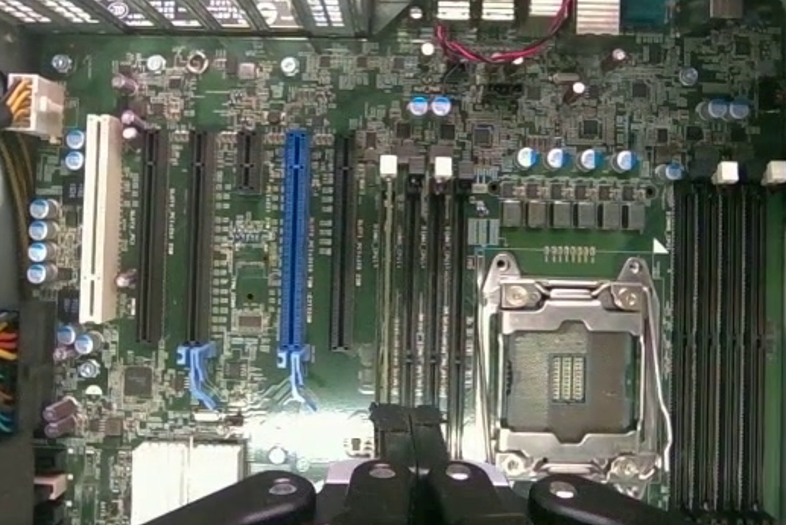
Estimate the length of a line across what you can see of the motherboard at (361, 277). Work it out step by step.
True size: about 31.7 cm
Endpoints: (39, 294), (778, 257)
Size in pixels = sqrt((778 - 39)^2 + (294 - 257)^2) = 740 px
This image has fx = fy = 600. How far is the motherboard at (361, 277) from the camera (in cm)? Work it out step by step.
Distance from the camera = focal length * true size / size in pixels = 600 * 31.7 / 740 = 25.7 cm
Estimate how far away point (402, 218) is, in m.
0.254
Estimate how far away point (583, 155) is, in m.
0.247
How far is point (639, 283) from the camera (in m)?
0.248
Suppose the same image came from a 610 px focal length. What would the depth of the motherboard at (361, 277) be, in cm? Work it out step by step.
Distance from the camera = focal length * true size / size in pixels = 610 * 31.7 / 740 = 26.1 cm
